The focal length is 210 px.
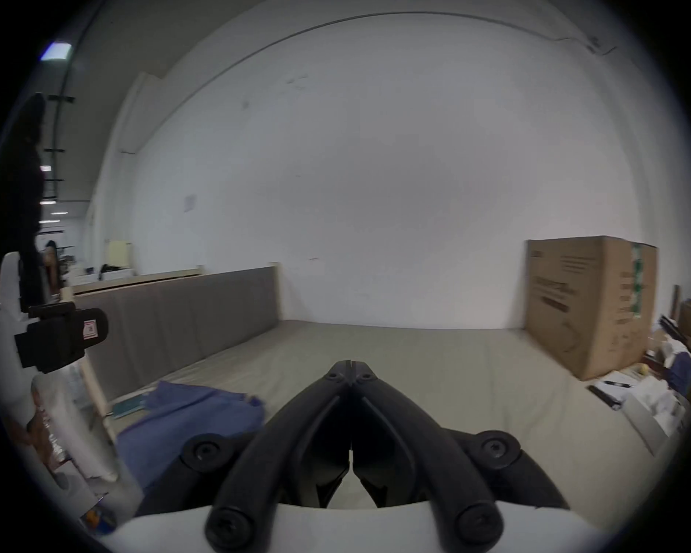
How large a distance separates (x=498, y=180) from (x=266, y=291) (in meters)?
1.475

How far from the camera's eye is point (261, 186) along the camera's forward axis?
1.310 metres

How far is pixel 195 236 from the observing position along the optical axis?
1.596 meters

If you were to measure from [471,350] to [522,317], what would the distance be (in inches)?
20.06

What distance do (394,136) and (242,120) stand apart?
1.299 m

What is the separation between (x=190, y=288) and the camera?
70.5cm

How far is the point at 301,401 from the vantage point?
0.235ft

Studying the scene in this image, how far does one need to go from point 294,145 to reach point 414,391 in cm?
148.7

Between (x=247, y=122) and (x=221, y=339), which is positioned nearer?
(x=221, y=339)

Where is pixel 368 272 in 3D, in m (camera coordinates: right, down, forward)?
(0.126, -0.021, 1.160)

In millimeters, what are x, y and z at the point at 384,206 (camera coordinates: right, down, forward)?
(211, -384, 1087)

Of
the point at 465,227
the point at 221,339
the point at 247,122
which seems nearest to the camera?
the point at 221,339

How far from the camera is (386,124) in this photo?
3.326 feet

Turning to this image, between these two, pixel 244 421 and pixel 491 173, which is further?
pixel 491 173

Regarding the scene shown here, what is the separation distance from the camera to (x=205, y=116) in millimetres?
1449

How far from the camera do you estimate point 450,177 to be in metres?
0.954

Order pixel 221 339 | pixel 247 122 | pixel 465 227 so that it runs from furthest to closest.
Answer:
pixel 247 122, pixel 465 227, pixel 221 339

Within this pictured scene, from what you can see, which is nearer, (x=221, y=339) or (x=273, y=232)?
(x=221, y=339)

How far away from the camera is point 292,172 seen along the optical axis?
48.30 inches

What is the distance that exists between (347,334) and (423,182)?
35.78 inches

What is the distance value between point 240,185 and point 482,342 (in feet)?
6.005

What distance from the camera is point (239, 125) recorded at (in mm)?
1325

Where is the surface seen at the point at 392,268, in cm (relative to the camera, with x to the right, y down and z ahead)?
(25.4, -4.1, 111.6)
